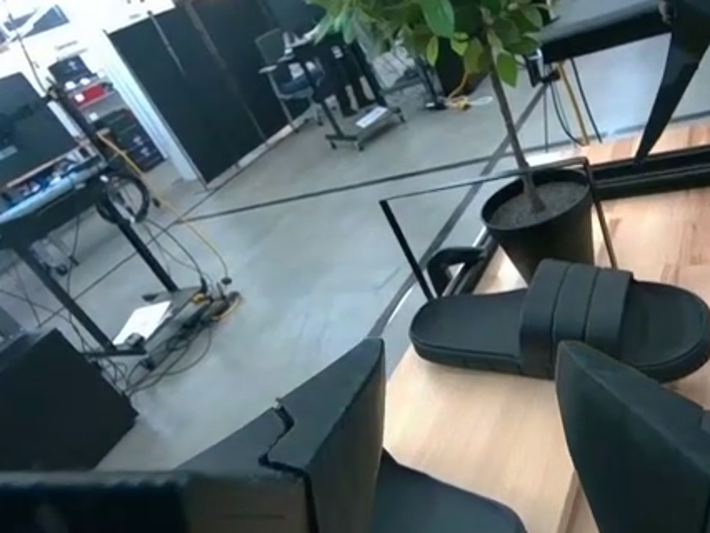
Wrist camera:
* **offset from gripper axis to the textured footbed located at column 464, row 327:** right: 1.0 inches, down: 6.2 inches
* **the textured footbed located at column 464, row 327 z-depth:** 18.8 inches
